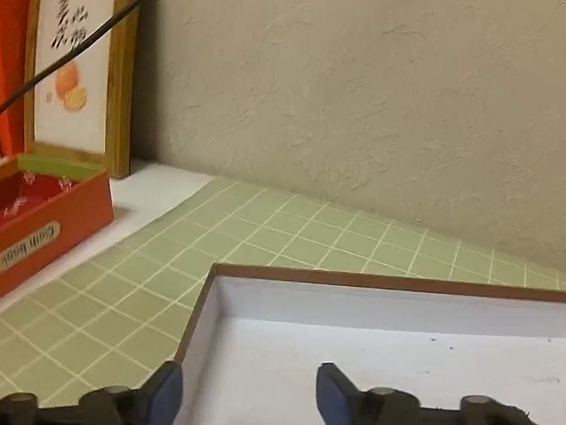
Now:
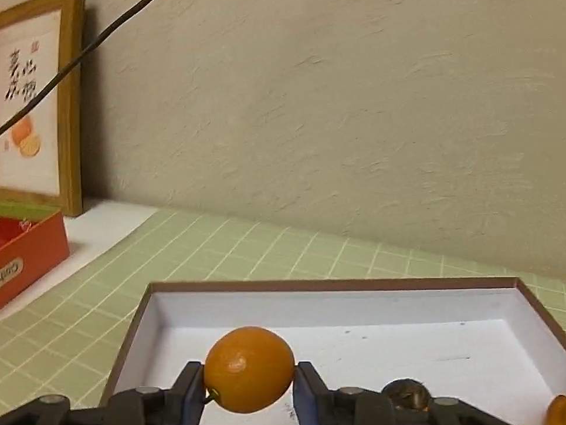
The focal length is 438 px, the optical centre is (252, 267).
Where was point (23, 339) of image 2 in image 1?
[55, 317]
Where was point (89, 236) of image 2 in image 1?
[136, 202]
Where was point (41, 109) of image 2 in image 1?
[89, 60]
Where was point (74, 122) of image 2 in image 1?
[126, 76]
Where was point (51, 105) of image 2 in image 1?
[102, 57]
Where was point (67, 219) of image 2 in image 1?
[112, 181]
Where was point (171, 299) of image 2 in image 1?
[235, 284]
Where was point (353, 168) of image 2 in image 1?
[437, 153]
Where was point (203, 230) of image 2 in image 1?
[266, 206]
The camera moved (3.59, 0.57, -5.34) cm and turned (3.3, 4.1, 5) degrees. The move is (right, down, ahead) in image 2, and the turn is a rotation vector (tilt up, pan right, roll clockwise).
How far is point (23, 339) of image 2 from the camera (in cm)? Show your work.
Match in image 1: (55, 317)
Lens distortion: too large to triangulate
Depth: about 35.5 cm
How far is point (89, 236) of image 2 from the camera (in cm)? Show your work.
Match in image 1: (136, 202)
Lens distortion: too large to triangulate
Depth: about 54.4 cm
